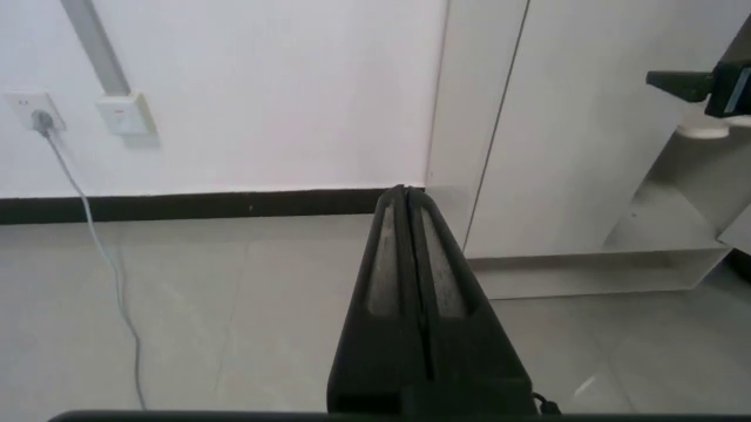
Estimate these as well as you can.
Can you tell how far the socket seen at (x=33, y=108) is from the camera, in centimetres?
49.2

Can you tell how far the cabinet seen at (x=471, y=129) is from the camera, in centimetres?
39.1

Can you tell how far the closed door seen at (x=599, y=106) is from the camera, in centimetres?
33.6

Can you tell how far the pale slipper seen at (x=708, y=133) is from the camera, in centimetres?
38.4

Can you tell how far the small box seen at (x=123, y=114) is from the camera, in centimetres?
48.8

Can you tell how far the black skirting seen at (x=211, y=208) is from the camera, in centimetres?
60.6

